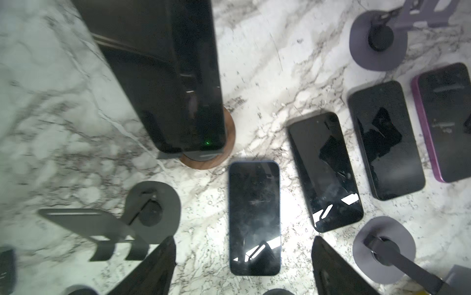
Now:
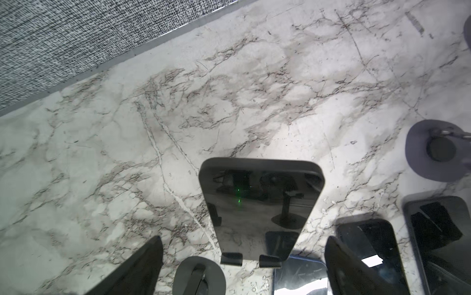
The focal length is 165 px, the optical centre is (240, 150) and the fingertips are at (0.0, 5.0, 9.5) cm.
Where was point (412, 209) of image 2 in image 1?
[355, 99]
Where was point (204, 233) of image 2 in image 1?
[151, 157]
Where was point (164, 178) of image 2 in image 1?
[97, 103]
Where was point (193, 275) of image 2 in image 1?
[142, 197]
